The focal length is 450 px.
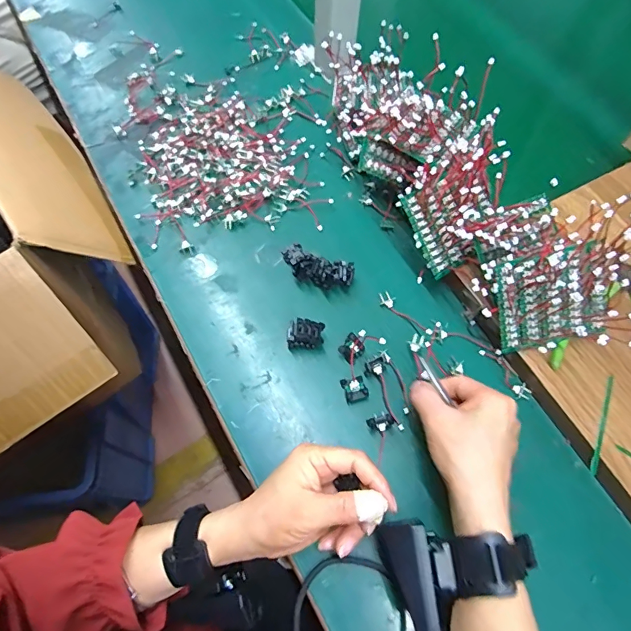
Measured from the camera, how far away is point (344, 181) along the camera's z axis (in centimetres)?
51.3

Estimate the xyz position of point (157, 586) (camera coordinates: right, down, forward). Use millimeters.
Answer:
(-119, 203, 322)

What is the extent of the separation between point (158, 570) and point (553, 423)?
0.349 meters

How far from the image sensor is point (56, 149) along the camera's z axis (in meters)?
0.703

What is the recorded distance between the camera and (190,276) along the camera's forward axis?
0.456 metres

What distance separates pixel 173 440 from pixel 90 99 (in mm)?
792

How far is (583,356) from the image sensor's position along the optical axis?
39.8cm

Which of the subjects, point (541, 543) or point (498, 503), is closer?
point (498, 503)

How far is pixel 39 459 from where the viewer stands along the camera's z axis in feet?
2.584

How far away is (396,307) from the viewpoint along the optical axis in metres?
0.443

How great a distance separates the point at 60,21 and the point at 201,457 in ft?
2.925

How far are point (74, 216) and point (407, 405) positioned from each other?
626mm

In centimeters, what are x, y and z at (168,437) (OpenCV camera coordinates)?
(-36.9, 30.7, 109.4)

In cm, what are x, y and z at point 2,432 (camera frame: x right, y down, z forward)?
(-34.6, 12.9, 48.0)

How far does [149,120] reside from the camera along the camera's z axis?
54.5 centimetres

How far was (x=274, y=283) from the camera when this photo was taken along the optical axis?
45.9cm

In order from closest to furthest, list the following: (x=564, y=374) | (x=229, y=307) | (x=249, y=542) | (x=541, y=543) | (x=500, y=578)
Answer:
(x=500, y=578), (x=249, y=542), (x=541, y=543), (x=564, y=374), (x=229, y=307)

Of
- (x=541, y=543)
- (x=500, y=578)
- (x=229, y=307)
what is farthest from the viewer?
(x=229, y=307)

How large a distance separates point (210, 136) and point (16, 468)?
67.7 centimetres

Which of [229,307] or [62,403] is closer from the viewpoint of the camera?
[229,307]

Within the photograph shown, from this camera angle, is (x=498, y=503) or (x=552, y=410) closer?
(x=498, y=503)

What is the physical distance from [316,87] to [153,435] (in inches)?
34.40

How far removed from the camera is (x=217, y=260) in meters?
0.464
